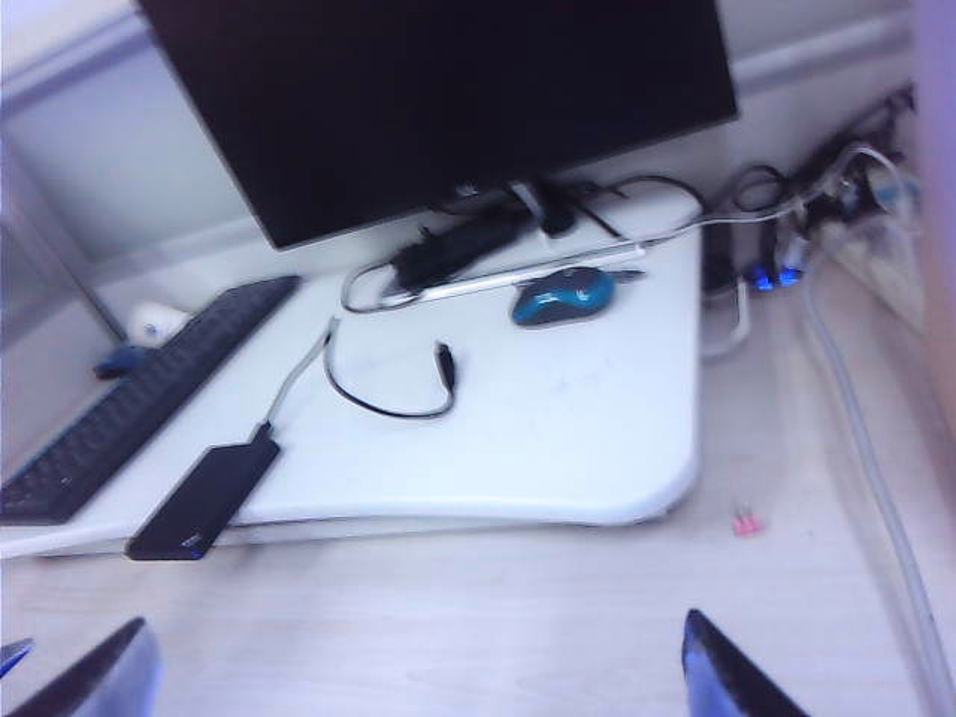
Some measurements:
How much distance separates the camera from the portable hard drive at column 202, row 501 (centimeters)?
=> 54.9 centimeters
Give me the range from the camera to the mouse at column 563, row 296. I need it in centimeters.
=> 57.6 centimeters
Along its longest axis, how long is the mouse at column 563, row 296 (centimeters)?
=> 9.0 centimeters
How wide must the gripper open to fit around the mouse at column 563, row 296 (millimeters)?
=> 45 millimeters
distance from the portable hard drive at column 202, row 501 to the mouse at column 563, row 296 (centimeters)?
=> 34.0 centimeters
